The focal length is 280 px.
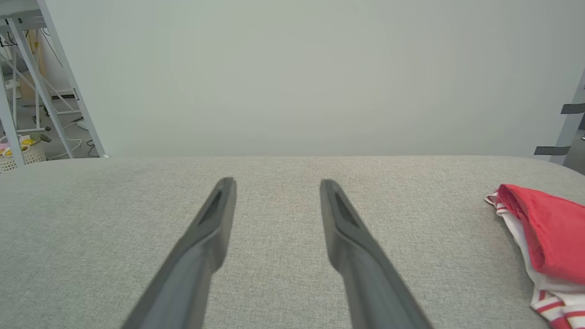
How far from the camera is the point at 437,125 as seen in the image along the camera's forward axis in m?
0.643

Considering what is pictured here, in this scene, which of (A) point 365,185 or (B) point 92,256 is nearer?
(B) point 92,256

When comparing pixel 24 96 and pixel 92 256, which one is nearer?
pixel 92 256

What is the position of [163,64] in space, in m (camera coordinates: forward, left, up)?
(0.676, 0.320, 0.249)

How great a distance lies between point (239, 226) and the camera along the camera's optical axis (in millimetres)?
326

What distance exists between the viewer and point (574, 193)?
375 mm

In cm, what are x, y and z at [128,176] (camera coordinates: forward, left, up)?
(45.2, 27.3, -2.1)

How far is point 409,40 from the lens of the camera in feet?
1.875

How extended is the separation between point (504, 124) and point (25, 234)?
0.855m

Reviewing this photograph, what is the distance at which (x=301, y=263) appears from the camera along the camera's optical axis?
275mm

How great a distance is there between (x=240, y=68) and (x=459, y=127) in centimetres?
50.0

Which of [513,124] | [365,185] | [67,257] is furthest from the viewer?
[513,124]

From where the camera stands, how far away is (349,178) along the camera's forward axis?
41.7 centimetres

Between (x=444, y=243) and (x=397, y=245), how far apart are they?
4.7 centimetres

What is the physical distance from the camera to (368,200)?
0.363 metres

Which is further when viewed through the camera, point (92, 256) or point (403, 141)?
point (403, 141)

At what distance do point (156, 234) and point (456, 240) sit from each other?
32.2 cm

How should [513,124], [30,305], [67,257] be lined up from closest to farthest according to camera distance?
[30,305]
[67,257]
[513,124]

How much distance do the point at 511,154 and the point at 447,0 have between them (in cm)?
35.8

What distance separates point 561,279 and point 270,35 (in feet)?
1.919

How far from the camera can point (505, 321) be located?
222 millimetres

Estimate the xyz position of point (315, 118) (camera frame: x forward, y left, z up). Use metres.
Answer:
(0.681, -0.053, 0.110)

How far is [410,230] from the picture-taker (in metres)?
0.310
